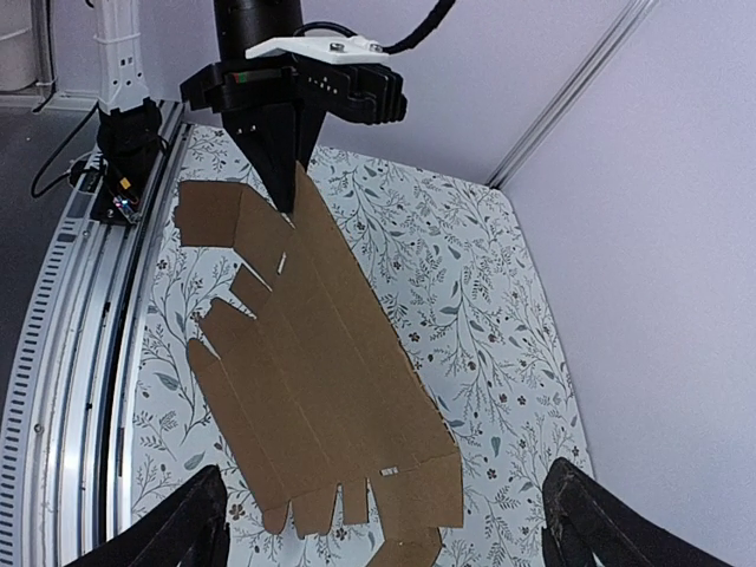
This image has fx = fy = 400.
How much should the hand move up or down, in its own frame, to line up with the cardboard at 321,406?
Go 118 millimetres down.
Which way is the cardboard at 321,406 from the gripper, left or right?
Pretty sure it's left.
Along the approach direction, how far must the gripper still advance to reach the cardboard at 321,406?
About 160 millimetres along the axis.
